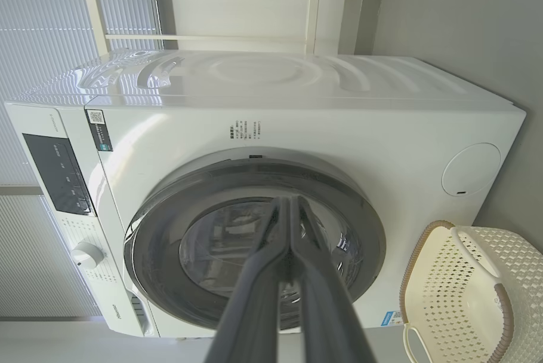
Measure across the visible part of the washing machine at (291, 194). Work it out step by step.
Actual size: about 75.3 cm
Opposite edges: (44, 192), (485, 197)
Apparent size = sqrt((485 - 44)^2 + (197 - 192)^2) = 441 px
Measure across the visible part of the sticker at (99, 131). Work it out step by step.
Actual size: about 6.1 cm
Opposite edges: (93, 109), (104, 150)
Apparent size = sqrt((104 - 93)^2 + (150 - 109)^2) = 42 px
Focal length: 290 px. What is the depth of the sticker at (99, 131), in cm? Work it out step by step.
Depth = focal length * actual size / apparent size = 290 * 6.1 / 42 = 42.1 cm
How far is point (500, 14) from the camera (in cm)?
50.2
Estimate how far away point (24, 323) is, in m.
1.686
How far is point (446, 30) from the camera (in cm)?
65.4
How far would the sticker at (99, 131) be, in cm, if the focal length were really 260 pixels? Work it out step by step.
Depth = focal length * actual size / apparent size = 260 * 6.1 / 42 = 37.8 cm
